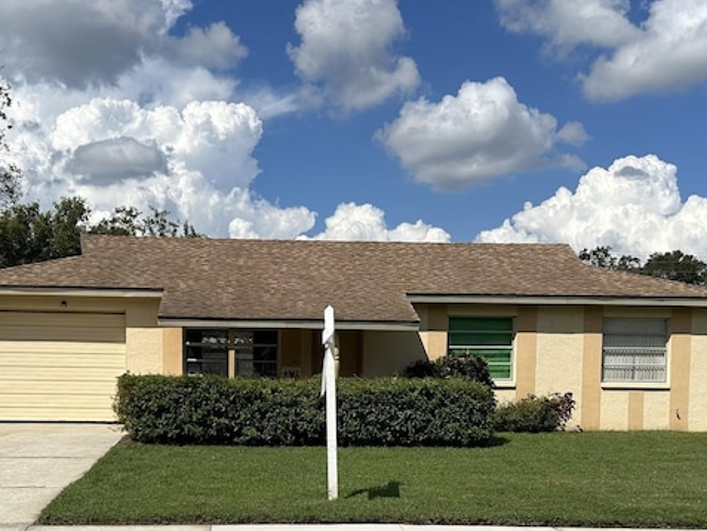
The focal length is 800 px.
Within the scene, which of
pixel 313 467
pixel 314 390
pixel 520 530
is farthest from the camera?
pixel 314 390

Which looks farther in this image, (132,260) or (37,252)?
(37,252)

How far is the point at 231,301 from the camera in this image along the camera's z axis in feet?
50.9

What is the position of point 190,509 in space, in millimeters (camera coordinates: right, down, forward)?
(-1677, 2508, 8105)

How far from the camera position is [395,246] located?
66.0ft

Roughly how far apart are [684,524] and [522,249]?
1244 centimetres

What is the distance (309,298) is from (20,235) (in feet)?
73.1

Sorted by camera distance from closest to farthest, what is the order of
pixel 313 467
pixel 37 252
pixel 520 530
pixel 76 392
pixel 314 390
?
pixel 520 530
pixel 313 467
pixel 314 390
pixel 76 392
pixel 37 252

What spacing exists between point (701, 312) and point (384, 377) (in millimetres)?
7251

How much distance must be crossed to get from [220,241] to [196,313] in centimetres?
541

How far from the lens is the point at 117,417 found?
14.4 meters

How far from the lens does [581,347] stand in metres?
17.0

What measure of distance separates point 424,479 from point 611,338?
861 cm

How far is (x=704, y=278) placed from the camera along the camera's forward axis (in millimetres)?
40858

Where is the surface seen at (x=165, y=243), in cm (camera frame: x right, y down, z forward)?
(-460, -52, 1948)

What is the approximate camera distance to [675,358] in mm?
17126

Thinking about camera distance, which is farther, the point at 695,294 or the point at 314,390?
the point at 695,294

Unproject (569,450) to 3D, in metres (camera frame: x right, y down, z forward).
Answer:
(3.64, 3.11, 13.28)

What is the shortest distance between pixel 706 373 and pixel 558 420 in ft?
11.8

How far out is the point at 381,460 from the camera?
38.2ft

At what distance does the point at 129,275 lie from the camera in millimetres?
16803

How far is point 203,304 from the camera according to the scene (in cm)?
1520

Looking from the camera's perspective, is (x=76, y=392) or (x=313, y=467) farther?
(x=76, y=392)
